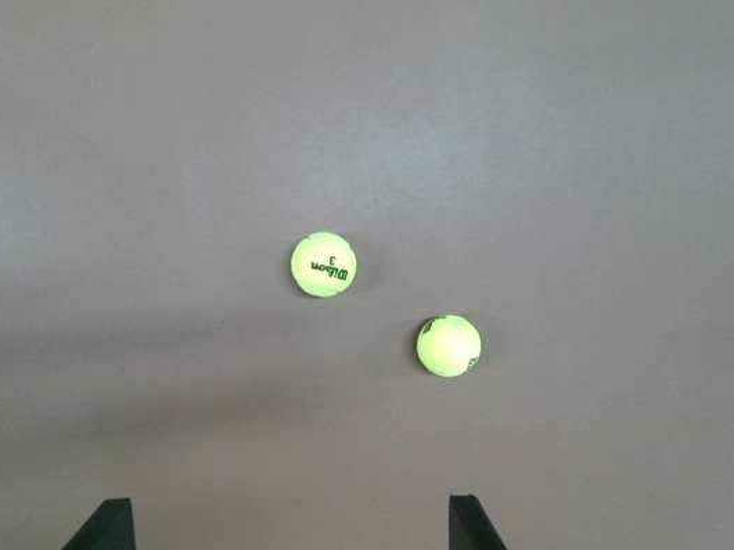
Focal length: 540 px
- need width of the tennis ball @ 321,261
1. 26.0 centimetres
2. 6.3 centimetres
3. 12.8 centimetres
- 2. 6.3 centimetres
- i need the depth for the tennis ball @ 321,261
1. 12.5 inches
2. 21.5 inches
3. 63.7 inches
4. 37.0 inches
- 2. 21.5 inches
